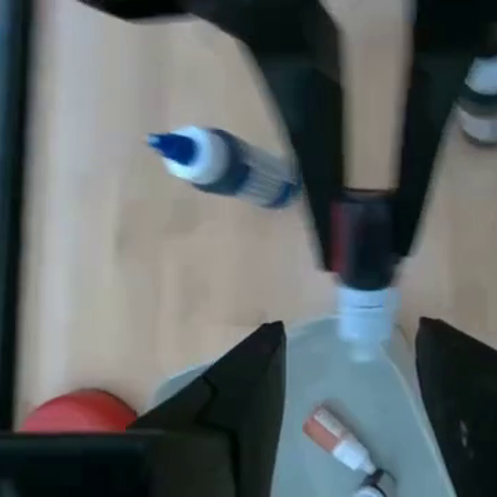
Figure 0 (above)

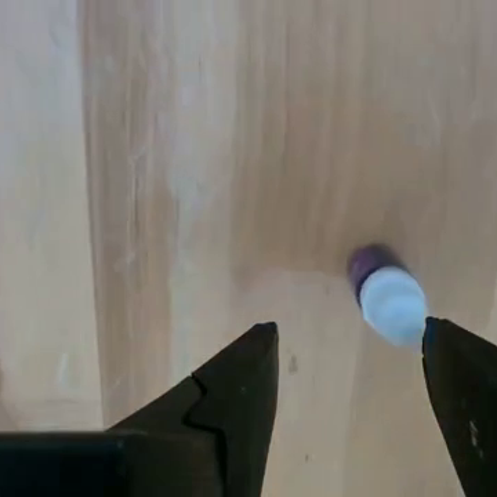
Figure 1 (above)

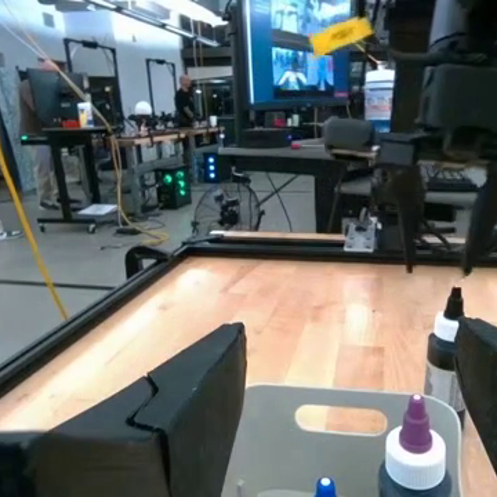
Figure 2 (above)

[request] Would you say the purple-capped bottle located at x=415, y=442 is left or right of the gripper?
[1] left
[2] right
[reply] 2
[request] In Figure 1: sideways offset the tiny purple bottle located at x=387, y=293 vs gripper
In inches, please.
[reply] right 0.5 inches
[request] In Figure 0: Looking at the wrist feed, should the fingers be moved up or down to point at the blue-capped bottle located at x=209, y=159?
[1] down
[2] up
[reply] 2
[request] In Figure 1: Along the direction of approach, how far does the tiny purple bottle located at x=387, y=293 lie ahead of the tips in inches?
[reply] 0.6 inches
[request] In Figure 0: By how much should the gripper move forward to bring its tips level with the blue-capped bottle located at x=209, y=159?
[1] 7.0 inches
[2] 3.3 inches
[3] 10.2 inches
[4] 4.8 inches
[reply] 4
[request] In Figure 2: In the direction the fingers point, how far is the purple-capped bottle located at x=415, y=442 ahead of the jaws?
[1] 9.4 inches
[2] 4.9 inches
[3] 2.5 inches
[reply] 3
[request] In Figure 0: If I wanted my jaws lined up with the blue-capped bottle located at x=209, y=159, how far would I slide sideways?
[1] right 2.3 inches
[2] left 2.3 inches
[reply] 2
